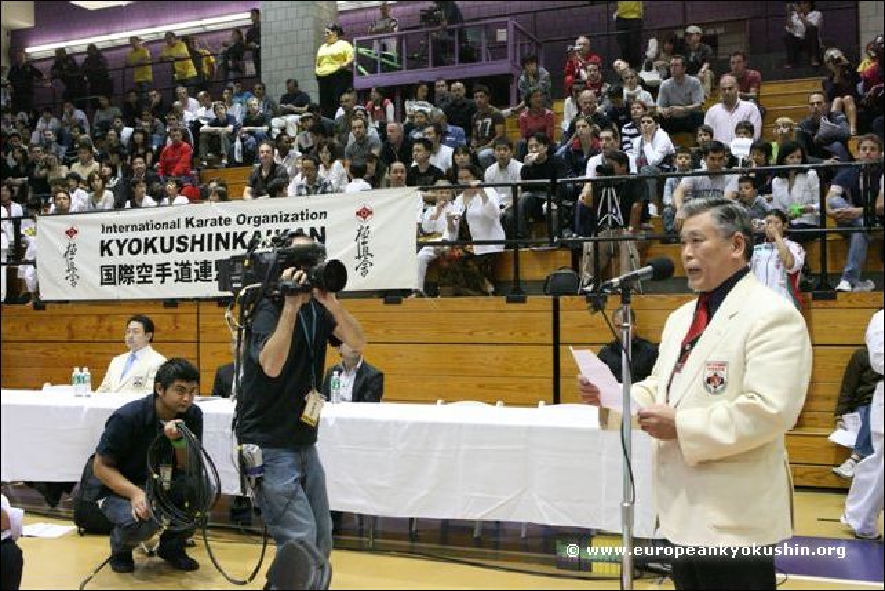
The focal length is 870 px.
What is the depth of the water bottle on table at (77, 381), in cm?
602.0
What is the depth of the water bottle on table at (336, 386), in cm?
548.8
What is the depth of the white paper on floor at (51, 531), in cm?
546.5
